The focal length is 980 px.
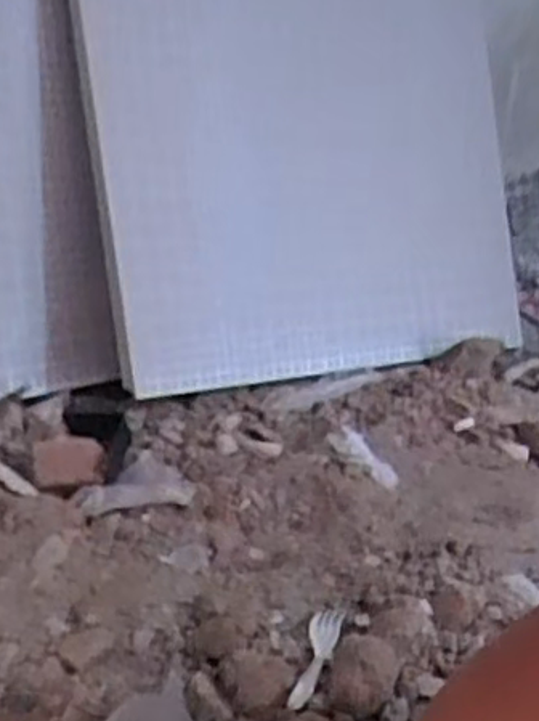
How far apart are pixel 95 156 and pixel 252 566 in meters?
0.498

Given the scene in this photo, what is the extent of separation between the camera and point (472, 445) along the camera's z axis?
1.008 meters

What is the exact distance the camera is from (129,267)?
98.4 centimetres

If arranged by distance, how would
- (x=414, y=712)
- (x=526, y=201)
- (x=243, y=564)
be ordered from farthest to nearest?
1. (x=526, y=201)
2. (x=243, y=564)
3. (x=414, y=712)

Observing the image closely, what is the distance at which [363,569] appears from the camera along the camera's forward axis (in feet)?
2.728

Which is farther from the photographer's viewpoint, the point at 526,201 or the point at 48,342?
the point at 526,201

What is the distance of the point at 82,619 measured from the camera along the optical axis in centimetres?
75.4

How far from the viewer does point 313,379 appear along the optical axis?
1091 millimetres

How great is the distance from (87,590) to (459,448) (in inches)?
16.27

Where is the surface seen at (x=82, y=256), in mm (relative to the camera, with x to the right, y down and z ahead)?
(-204, -113, 1081)

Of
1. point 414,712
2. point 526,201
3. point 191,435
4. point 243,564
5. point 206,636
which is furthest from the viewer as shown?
point 526,201

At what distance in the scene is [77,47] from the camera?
1.087m

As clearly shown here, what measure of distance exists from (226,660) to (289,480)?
0.839ft

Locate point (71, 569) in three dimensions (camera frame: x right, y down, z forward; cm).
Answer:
(-16.6, 17.5, 80.9)

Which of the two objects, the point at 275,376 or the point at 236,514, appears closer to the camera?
the point at 236,514

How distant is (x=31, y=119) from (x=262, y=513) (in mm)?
474

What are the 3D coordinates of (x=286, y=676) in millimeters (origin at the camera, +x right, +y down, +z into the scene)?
(12, 228, 690)

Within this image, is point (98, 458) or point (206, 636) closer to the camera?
point (206, 636)

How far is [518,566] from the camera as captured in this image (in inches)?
32.71

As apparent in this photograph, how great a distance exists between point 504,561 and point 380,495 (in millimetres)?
138

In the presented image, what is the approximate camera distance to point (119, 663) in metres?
0.707

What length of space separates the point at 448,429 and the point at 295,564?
0.883 ft

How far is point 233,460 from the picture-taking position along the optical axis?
94.9 centimetres
